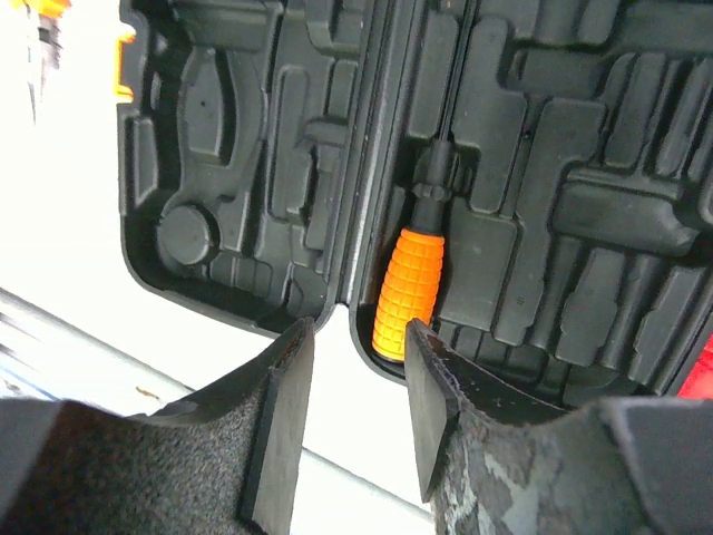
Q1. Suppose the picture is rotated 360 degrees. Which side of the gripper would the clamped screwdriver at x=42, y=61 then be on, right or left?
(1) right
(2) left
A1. 2

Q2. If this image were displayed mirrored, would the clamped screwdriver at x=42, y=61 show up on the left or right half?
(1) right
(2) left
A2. 1

